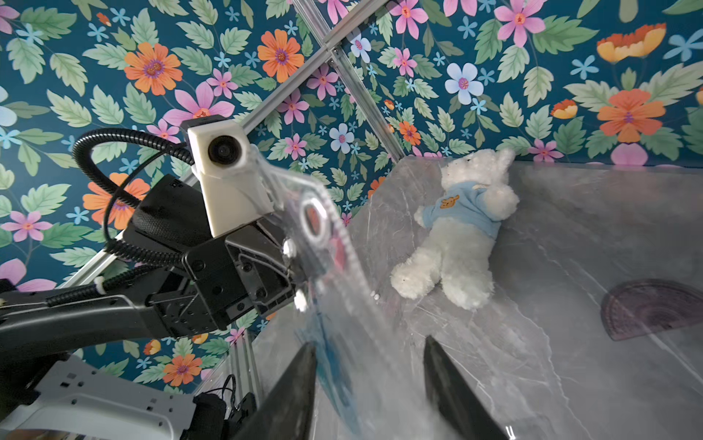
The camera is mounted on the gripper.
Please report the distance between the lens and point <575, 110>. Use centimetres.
I'd estimate 40.6 centimetres.
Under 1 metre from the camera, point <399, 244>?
yes
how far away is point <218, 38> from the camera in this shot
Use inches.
22.9 inches or so.
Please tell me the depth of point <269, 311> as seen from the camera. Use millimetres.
183 millimetres.
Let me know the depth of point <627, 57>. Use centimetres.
Roughly 31.8 centimetres.
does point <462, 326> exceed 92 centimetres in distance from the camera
no
